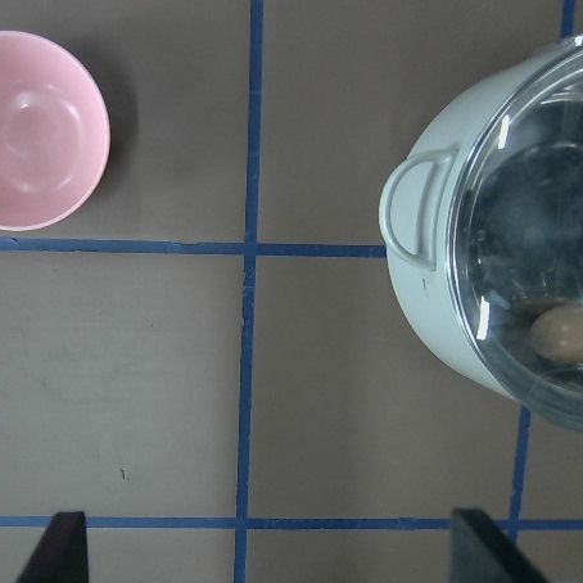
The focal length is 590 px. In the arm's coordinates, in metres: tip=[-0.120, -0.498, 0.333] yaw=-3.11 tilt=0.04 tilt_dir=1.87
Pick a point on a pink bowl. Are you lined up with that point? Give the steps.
Pink bowl: pixel (10, 114)
Where the gripper would land: (229, 322)
Offset right in the image ≈ -0.167 m
Offset up in the image ≈ 0.164 m
Image right, in the arm's axes = (cos(yaw), sin(yaw)) = (cos(-3.11), sin(-3.11)) = (-1.000, -0.032)
Image up, in the arm's axes = (-sin(yaw), cos(yaw)) = (0.032, -1.000)
Move = offset right × image right + offset up × image up = -0.167 × (-1.000, -0.032) + 0.164 × (0.032, -1.000) = (0.172, -0.159) m
New position = tip + move = (-0.120, -0.498) + (0.172, -0.159) = (0.052, -0.657) m
Distance to move = √(0.172² + (-0.159)²) = 0.234 m
Lined up (within 0.02 m)? 0.234 ≥ 0.02, so no
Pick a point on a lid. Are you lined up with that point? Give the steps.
Lid: pixel (538, 221)
Where the gripper would land: (229, 322)
Offset right in the image ≈ 0.233 m
Offset up in the image ≈ 0.081 m
Image right, in the arm's axes = (cos(yaw), sin(yaw)) = (cos(-3.11), sin(-3.11)) = (-1.000, -0.032)
Image up, in the arm's axes = (-sin(yaw), cos(yaw)) = (0.032, -1.000)
Move = offset right × image right + offset up × image up = 0.233 × (-1.000, -0.032) + 0.081 × (0.032, -1.000) = (-0.230, -0.088) m
New position = tip + move = (-0.120, -0.498) + (-0.230, -0.088) = (-0.350, -0.586) m
Distance to move = √((-0.230)² + (-0.088)²) = 0.246 m
Lined up (within 0.02 m)? 0.246 ≥ 0.02, so no
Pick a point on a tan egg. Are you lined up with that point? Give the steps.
Tan egg: pixel (569, 334)
Where the gripper would land: (229, 322)
Offset right in the image ≈ 0.240 m
Offset up in the image ≈ 0.001 m
Image right, in the arm's axes = (cos(yaw), sin(yaw)) = (cos(-3.11), sin(-3.11)) = (-1.000, -0.032)
Image up, in the arm's axes = (-sin(yaw), cos(yaw)) = (0.032, -1.000)
Move = offset right × image right + offset up × image up = 0.240 × (-1.000, -0.032) + 0.001 × (0.032, -1.000) = (-0.240, -0.009) m
New position = tip + move = (-0.120, -0.498) + (-0.240, -0.009) = (-0.360, -0.507) m
Distance to move = √((-0.240)² + (-0.009)²) = 0.240 m
Lined up (within 0.02 m)? 0.240 ≥ 0.02, so no
